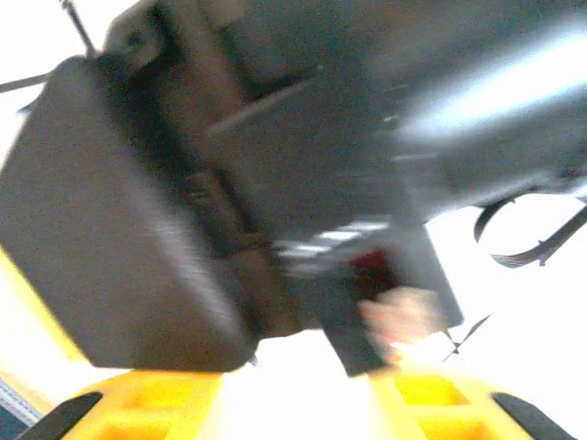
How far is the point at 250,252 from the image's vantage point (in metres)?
0.064

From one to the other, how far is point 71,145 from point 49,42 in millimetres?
119

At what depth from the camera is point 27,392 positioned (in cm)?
12.3

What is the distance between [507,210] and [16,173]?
256 millimetres

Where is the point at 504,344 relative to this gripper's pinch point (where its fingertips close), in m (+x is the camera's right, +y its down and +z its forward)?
(0.126, 0.039, 0.121)

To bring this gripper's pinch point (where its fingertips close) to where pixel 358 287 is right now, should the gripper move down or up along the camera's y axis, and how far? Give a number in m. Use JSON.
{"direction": "up", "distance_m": 0.024}

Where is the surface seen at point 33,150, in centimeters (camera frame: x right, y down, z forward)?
(-4.4, -1.2, 6.1)

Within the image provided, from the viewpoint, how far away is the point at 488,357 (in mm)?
208

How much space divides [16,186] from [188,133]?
3.2cm

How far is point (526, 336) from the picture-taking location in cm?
22.3

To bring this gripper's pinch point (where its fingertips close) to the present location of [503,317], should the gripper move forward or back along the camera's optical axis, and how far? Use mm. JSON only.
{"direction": "forward", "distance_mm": 124}

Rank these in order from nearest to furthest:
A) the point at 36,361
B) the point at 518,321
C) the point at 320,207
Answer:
the point at 320,207
the point at 36,361
the point at 518,321

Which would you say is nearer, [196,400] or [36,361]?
[196,400]

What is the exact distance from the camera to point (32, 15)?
142 mm

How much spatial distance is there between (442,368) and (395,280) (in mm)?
33

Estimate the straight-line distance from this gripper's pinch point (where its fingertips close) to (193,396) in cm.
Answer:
3.5

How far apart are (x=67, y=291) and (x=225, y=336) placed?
0.104 feet

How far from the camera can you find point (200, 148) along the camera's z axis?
0.061 m

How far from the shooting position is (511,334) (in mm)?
218

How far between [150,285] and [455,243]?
18.9cm

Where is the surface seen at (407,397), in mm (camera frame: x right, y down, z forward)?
(23, 35, 71)

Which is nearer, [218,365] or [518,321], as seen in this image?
[218,365]

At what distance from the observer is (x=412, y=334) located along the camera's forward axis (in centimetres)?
5.2

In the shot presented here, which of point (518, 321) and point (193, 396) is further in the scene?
point (518, 321)

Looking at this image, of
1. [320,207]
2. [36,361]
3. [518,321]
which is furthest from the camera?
[518,321]

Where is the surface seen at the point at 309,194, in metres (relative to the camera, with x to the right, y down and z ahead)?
(0.002, -0.004, 0.051)

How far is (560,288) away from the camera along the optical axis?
24.4 centimetres
